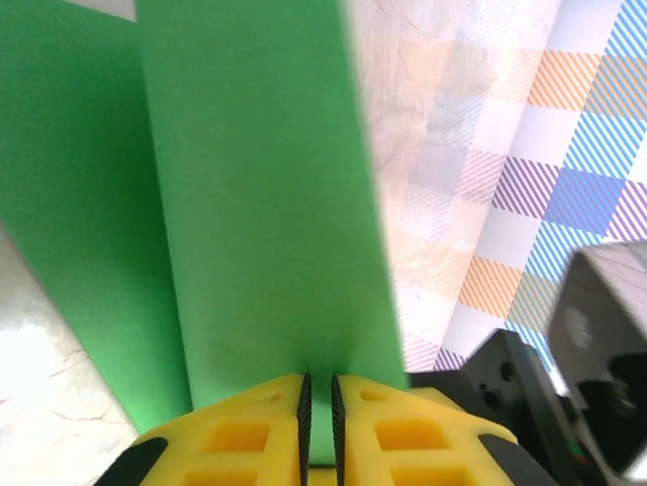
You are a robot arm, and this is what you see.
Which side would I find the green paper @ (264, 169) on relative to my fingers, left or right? left
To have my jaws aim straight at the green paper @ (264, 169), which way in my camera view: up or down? up
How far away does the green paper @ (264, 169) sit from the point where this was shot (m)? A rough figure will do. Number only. 0.07
